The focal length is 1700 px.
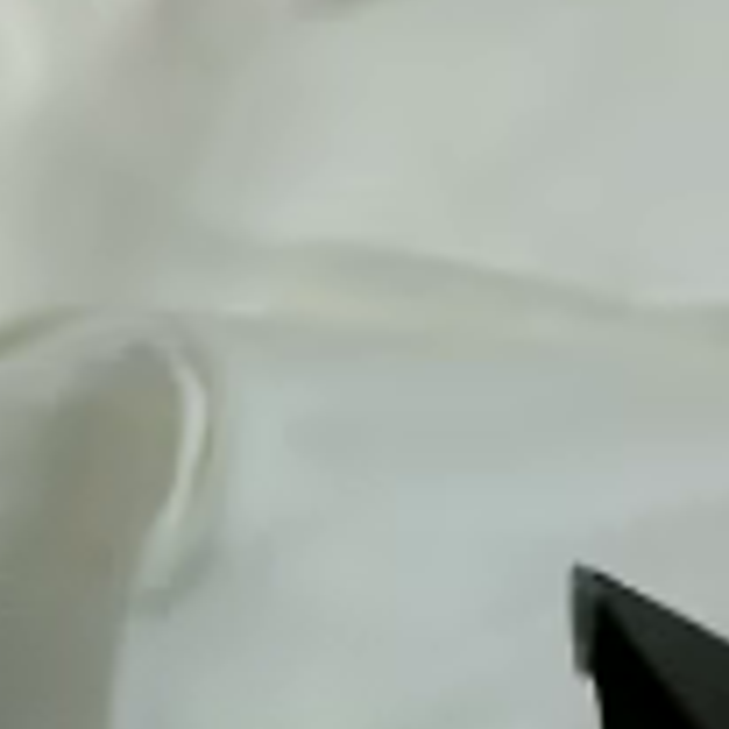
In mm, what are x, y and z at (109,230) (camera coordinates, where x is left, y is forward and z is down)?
(36, 241, -19)

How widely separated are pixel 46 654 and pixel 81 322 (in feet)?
0.188

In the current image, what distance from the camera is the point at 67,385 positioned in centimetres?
24.7

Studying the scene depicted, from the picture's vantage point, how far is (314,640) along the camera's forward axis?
28.5 centimetres

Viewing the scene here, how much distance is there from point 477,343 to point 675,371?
0.126 ft

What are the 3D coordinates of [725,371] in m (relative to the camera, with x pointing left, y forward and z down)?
(-0.061, 0.294, 0.001)

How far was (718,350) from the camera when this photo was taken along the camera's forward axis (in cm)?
29.2

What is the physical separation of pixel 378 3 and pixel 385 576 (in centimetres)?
9.7

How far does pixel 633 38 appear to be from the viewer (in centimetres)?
26.0

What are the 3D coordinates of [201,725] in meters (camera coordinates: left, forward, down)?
(0.027, 0.285, 0.061)

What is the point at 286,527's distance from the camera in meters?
0.273

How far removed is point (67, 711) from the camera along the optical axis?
273 mm

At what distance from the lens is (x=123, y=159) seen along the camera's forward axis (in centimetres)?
23.6

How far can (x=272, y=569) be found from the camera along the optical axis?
0.275 m

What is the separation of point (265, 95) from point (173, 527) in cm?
6.9

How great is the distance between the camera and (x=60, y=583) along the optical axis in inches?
10.28

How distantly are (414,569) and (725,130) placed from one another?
0.087m
